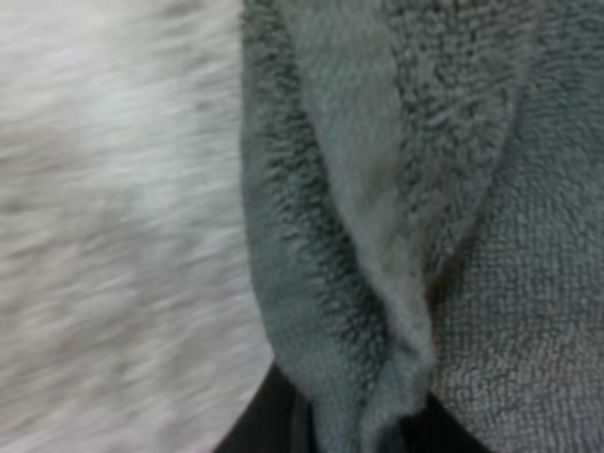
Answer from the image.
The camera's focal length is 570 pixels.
Which one is closer up, point 438,294 or point 295,213?
Answer: Point 295,213
Would you say point 102,353 sits under 7 cm away from the camera? (yes/no)
Answer: No
What's the distance from my viewpoint to point 474,330? Report lengths in centimeters.
Answer: 12.8 cm
Compute the depth of point 458,50 in camera coordinates. Report lengths in centimeters.
Answer: 10.7 cm
What is the depth value of point 69,329? Report lengths in centimeters.
Answer: 10.5 cm
So is point 465,370 further from the camera than 22 cm, would you say? (yes/no)
Answer: No
